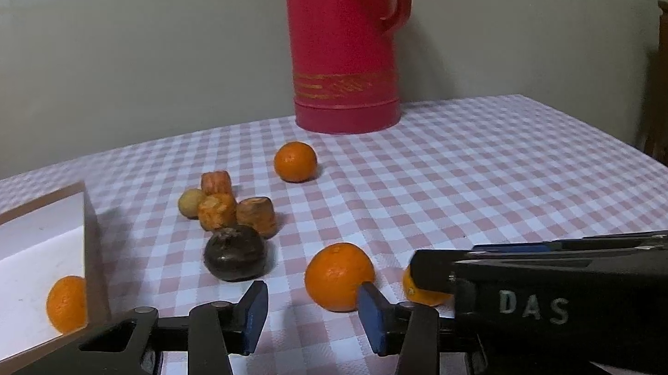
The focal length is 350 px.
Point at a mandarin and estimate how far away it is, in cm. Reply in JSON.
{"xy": [339, 277], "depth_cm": 17.6}
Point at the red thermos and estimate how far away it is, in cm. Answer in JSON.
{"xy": [341, 20], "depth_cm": 37.3}
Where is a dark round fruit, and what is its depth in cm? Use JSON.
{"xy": [234, 253], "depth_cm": 21.0}
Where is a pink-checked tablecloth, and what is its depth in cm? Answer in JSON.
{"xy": [475, 184], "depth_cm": 30.3}
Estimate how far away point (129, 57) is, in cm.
46.8
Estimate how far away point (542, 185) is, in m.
0.288
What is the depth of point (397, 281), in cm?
20.6
